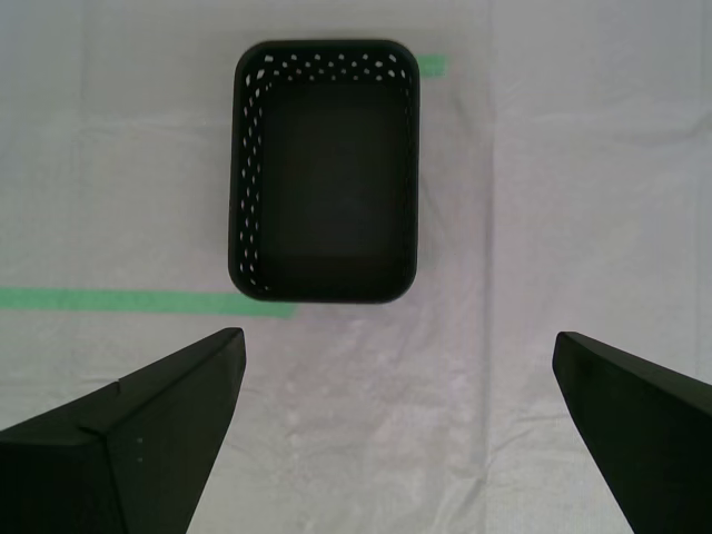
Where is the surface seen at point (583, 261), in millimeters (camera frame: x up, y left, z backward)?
(7, -184, -358)

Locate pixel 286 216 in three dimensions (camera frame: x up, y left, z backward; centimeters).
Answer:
(4.6, 6.6, -37.0)

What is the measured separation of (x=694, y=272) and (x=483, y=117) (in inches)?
8.54

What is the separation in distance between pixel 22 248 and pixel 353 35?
35.0 centimetres

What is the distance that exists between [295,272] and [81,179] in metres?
0.21

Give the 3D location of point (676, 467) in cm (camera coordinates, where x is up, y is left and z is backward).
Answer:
(-3.2, -5.1, -7.0)

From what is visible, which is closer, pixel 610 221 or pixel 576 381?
pixel 576 381

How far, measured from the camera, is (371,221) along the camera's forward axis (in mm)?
367

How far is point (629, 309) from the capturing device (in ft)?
1.17

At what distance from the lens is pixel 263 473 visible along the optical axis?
36.8 centimetres

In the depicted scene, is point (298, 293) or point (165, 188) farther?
point (165, 188)

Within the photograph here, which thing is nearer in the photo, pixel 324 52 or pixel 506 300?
pixel 324 52

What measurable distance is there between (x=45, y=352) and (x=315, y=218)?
270mm

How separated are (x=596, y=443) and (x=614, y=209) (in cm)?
32.4

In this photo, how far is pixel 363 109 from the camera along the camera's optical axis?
1.212 feet

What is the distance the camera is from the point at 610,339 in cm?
35.6

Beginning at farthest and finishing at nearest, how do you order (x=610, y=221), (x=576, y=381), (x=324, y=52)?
1. (x=610, y=221)
2. (x=324, y=52)
3. (x=576, y=381)

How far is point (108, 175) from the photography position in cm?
38.1

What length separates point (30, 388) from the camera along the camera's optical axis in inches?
14.98

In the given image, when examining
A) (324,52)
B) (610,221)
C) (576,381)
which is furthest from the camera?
(610,221)

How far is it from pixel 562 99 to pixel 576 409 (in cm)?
34.0

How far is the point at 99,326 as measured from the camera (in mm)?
379

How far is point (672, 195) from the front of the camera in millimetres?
356
